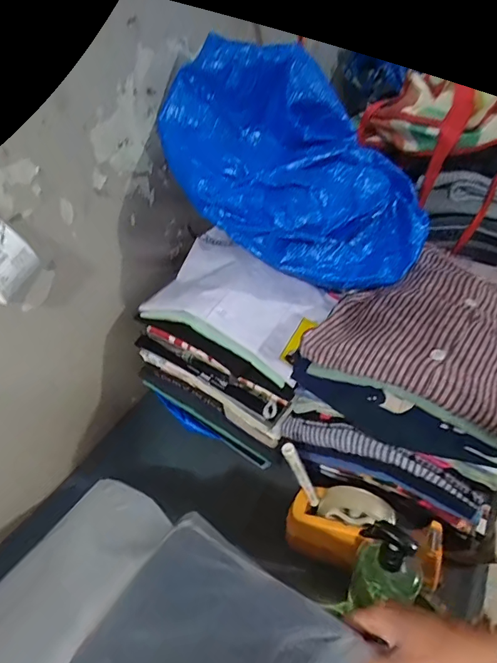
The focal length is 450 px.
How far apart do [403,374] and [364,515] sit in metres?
0.193

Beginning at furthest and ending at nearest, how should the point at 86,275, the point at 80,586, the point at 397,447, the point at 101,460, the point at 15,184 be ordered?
the point at 101,460 > the point at 86,275 > the point at 397,447 > the point at 15,184 > the point at 80,586

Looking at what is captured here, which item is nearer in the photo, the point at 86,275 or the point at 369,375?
the point at 369,375

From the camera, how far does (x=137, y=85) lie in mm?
583

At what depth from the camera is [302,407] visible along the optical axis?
24.43 inches

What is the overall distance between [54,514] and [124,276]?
36.8cm

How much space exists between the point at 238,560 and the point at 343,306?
327mm

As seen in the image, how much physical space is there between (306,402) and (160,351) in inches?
9.64

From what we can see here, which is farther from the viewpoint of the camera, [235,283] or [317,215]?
[235,283]

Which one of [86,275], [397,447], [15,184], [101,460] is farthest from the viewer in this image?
[101,460]

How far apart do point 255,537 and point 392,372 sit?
325 mm

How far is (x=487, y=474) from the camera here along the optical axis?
0.513m

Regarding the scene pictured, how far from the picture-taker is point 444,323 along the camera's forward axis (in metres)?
0.531

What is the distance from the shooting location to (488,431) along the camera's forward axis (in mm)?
483

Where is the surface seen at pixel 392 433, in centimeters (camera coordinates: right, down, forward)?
(17.0, 12.0, 53.6)

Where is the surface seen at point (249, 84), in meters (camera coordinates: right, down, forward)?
(0.001, -0.341, 0.628)

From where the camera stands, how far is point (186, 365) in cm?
68.6

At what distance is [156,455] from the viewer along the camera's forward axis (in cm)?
75.3

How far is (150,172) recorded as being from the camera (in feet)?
2.168

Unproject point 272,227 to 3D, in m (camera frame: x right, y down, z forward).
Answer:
(0.030, -0.131, 0.572)

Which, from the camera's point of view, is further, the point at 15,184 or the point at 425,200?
the point at 425,200

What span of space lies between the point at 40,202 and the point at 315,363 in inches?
14.55

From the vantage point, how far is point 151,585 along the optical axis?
1.258ft
